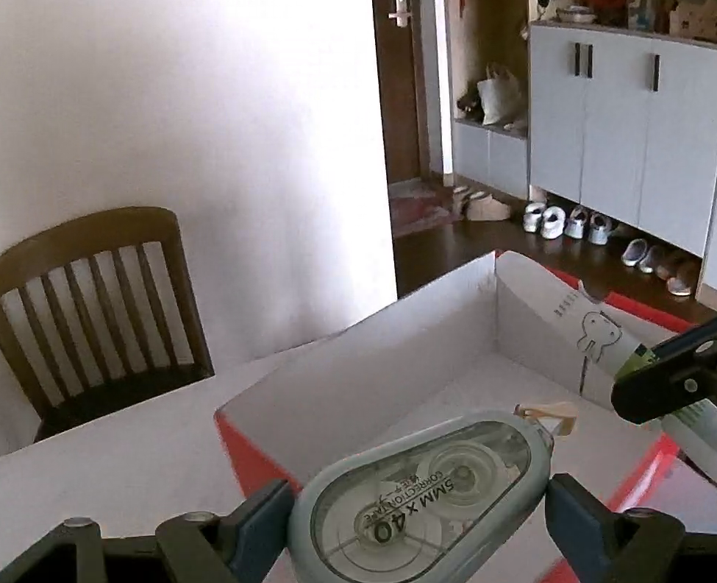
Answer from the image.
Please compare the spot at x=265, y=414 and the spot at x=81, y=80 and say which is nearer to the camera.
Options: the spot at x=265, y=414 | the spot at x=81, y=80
the spot at x=265, y=414
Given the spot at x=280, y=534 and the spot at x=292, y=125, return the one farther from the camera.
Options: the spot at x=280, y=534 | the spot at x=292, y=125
the spot at x=292, y=125
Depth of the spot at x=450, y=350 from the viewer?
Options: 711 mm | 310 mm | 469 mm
469 mm
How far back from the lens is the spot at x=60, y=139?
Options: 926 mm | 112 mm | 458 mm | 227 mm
926 mm
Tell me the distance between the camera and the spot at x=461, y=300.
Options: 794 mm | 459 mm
459 mm
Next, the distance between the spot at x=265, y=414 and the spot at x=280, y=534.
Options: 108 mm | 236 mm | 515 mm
236 mm
